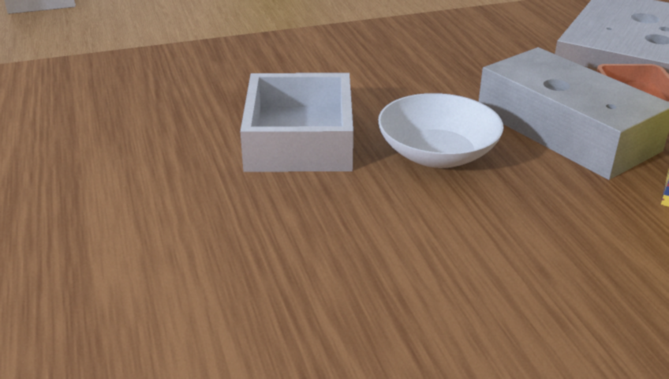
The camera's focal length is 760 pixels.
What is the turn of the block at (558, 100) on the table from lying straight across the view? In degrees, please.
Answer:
roughly 53 deg
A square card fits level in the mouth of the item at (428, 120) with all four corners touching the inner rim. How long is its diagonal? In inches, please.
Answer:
roughly 3.2 inches
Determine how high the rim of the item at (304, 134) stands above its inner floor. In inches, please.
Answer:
roughly 1.0 inches
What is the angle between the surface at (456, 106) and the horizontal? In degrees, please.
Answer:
roughly 58 deg
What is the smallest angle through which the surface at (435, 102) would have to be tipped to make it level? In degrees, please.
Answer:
roughly 63 deg
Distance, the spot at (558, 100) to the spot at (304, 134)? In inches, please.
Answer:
roughly 7.0 inches
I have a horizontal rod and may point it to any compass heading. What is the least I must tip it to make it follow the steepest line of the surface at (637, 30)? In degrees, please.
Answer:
roughly 0 deg
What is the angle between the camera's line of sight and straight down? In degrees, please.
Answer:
roughly 56 deg
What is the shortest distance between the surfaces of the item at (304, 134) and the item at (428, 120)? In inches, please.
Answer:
roughly 0.7 inches
